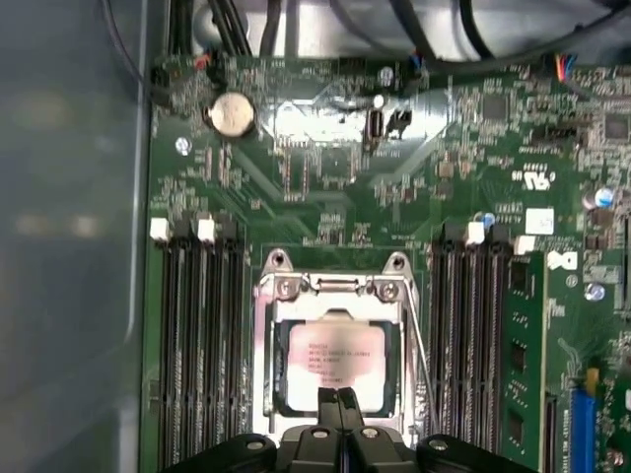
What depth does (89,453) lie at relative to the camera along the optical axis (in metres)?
0.148

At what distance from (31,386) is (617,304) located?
0.236 meters

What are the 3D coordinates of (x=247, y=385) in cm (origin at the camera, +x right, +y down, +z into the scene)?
(-3.1, 6.7, 18.0)

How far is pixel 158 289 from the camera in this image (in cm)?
18.0

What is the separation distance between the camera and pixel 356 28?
19.7 cm

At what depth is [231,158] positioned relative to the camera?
183 mm

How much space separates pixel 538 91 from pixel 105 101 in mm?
191

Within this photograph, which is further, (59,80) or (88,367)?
(88,367)

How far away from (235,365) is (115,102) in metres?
0.124

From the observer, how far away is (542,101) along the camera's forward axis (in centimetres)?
18.3

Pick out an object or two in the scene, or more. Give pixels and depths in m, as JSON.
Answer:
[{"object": "green memory stick", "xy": [518, 365], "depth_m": 0.163}, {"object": "silver cpu cover", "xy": [263, 344], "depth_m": 0.178}]

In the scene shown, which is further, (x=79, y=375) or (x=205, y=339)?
(x=205, y=339)

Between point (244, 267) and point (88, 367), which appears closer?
point (88, 367)

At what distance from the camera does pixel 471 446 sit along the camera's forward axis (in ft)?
0.337

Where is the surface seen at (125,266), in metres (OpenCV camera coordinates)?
(-0.084, 0.011, 0.171)

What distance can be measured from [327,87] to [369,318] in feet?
0.359

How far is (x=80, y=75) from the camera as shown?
0.135m

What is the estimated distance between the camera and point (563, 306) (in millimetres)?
181
